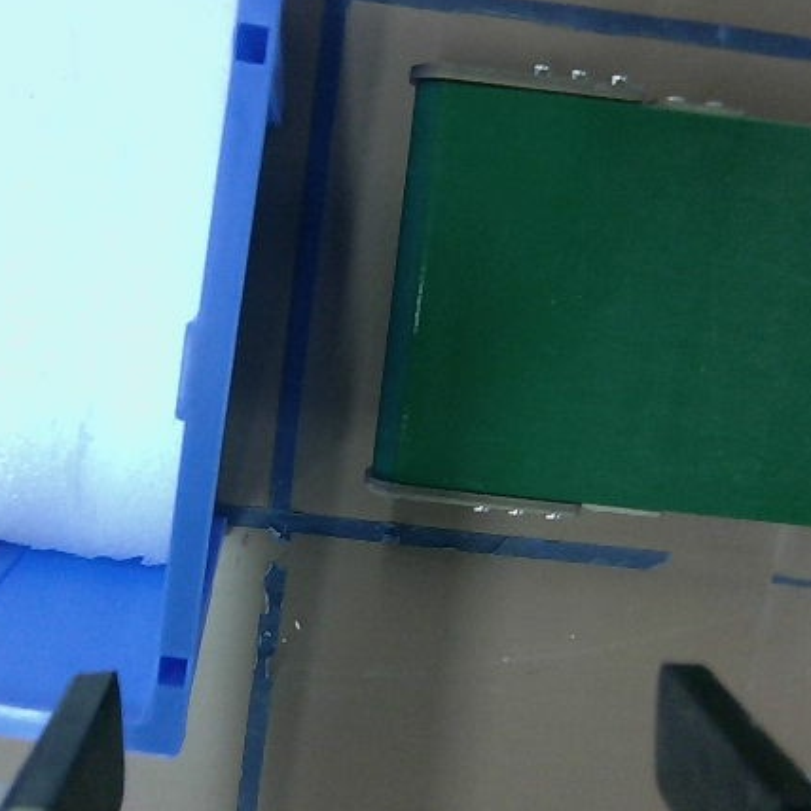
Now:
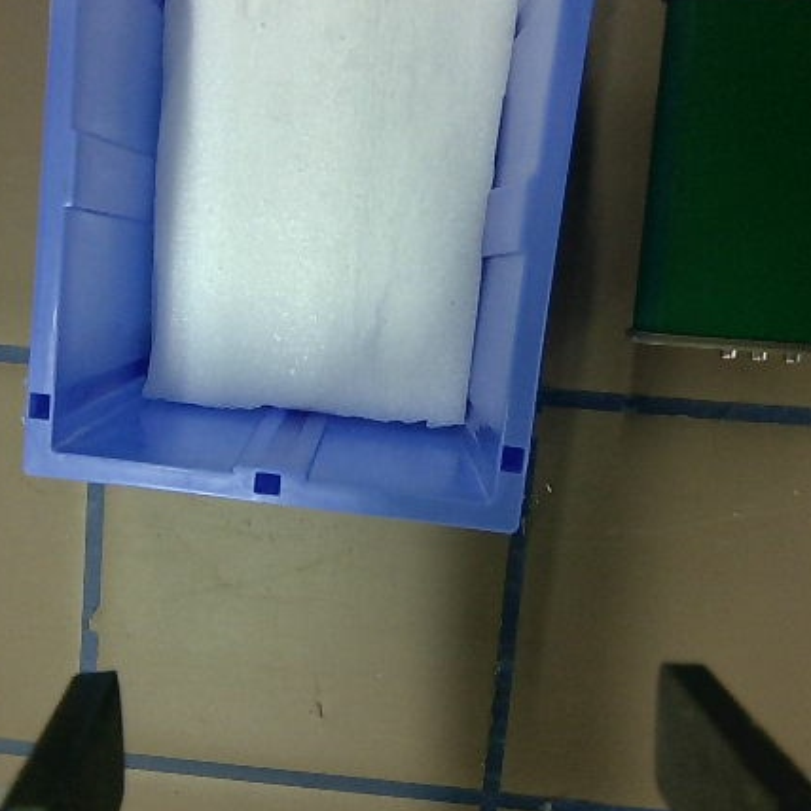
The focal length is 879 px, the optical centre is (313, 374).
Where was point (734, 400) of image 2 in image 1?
[506, 532]
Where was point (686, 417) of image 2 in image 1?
[453, 549]
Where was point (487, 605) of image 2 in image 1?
[225, 754]
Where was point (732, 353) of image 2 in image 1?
[481, 508]
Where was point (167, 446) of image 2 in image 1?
out of view
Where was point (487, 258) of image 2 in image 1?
hidden
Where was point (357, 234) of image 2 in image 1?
[53, 335]
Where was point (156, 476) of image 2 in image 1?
out of view
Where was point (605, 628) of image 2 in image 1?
[358, 780]
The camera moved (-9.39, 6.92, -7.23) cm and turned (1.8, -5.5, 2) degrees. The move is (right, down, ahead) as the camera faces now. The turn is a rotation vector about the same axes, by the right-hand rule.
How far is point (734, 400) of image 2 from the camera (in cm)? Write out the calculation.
Match in image 1: (506, 532)
Lens distortion: small
Without the rotation = (506, 532) rotated by (-1.8, 5.5, -2) degrees = (604, 557)
Disparity in y = 557 - 400 = 157 px
Pixels from centre = 557 - 374 = 183 px
Depth = (focal length × move down - pixels from centre × move ahead) / disparity = (879 × 6.92 - 183 × (-7.23)) / 157 = (6082.68 - (-1323.09)) / 157 = 7405.77 / 157 = 47.2 cm
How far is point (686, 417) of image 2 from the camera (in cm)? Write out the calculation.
Match in image 1: (453, 549)
Lens distortion: small
Without the rotation = (453, 549) rotated by (-1.8, 5.5, -2) degrees = (549, 575)
Disparity in y = 575 - 417 = 158 px
Pixels from centre = 575 - 374 = 201 px
Depth = (focal length × move down - pixels from centre × move ahead) / disparity = (879 × 6.92 - 201 × (-7.23)) / 158 = (6082.68 - (-1453.23)) / 158 = 7535.91 / 158 = 47.7 cm
